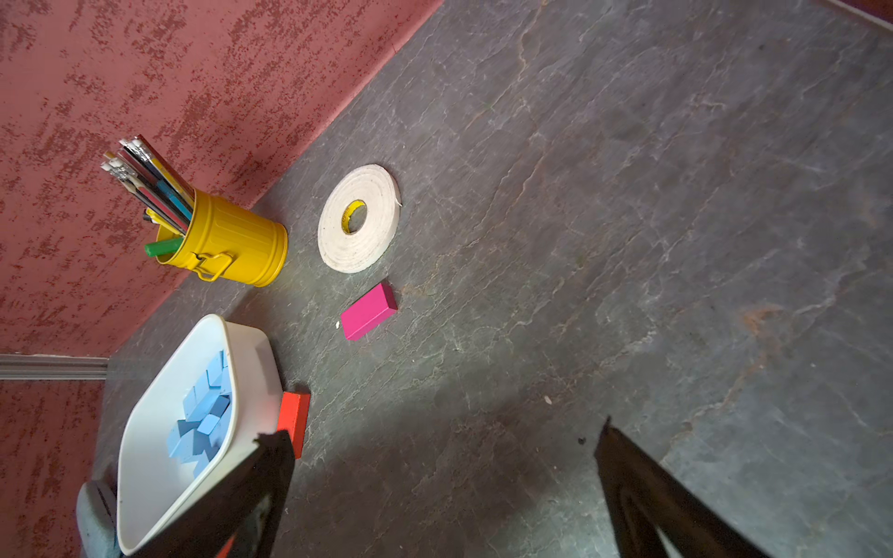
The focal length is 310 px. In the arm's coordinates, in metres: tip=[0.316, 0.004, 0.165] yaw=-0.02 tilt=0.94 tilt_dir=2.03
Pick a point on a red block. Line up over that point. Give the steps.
Red block: pixel (296, 401)
Spot straight below the gripper: (559, 418)
Gap right in the image: about -0.265 m
Gap up in the image: about 0.004 m
Image right, in the arm's axes = (cos(yaw), sin(yaw)) = (cos(-0.02), sin(-0.02)) = (1.000, -0.020)
Image up, in the arm's axes = (-sin(yaw), cos(yaw)) = (0.020, 1.000)
Move = gap right * image right + gap up * image up = -0.265 * (1.000, -0.020) + 0.004 * (0.020, 1.000) = (-0.265, 0.009) m
New position = tip + move = (0.316, 0.004) + (-0.265, 0.009) = (0.051, 0.013) m
Length of the move = sqrt((-0.265)^2 + 0.009^2) = 0.265 m
Lined up before moving (within 0.02 m)? 0.265 >= 0.02, so no
